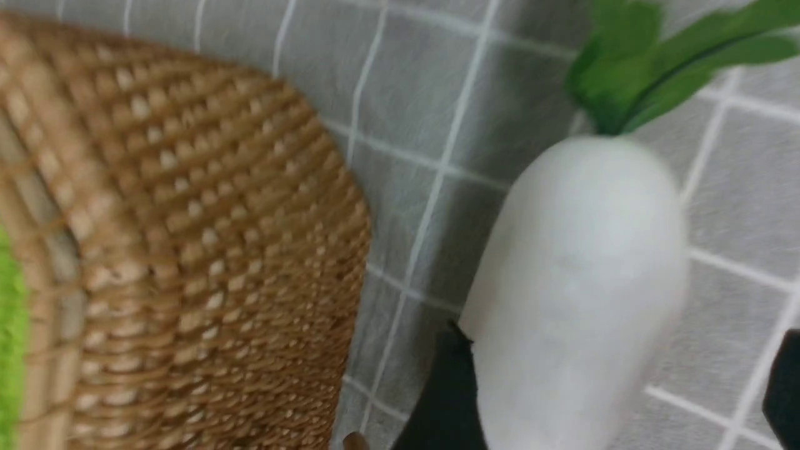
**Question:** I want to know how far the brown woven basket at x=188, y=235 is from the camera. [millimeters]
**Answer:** 136mm.

